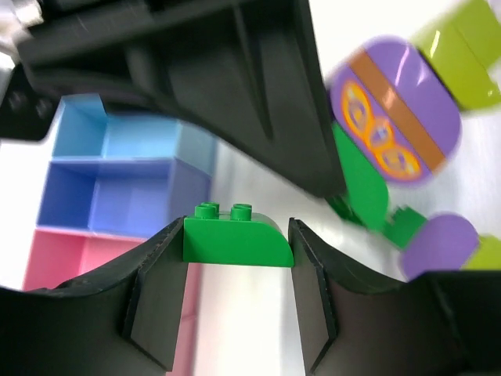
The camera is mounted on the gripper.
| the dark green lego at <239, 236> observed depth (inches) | 5.0 |
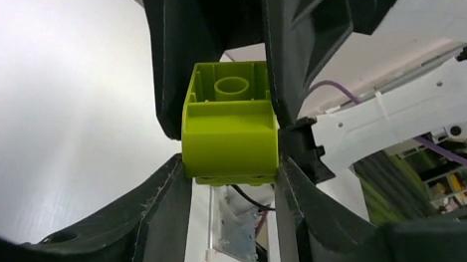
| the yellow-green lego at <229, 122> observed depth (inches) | 5.2 |
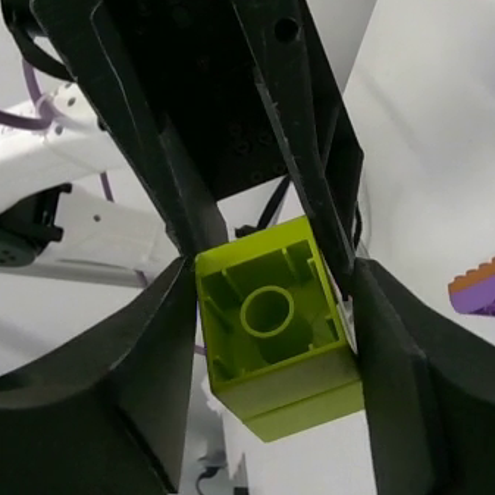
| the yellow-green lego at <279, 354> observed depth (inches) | 5.2 |
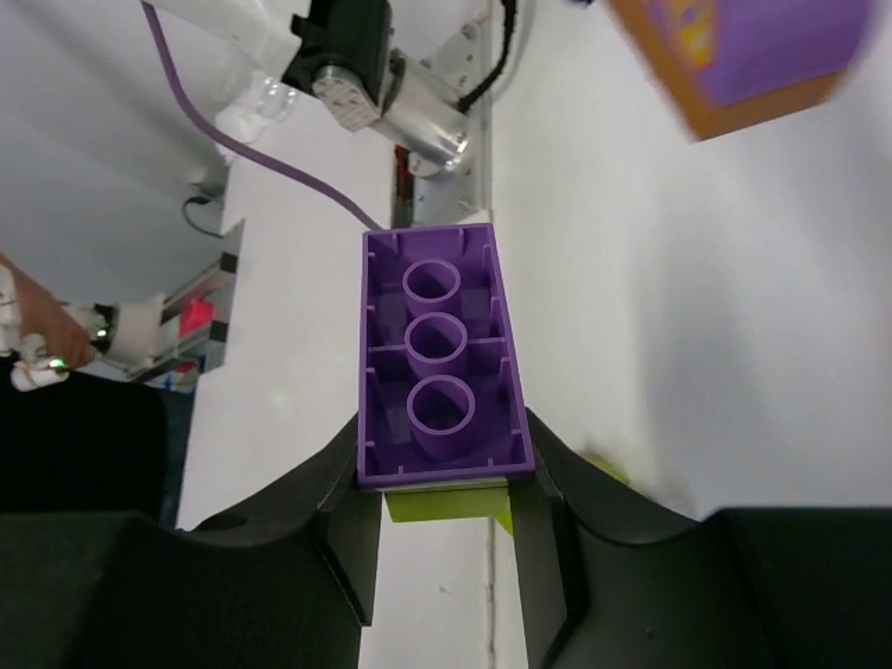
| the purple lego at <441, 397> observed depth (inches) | 4.3 |
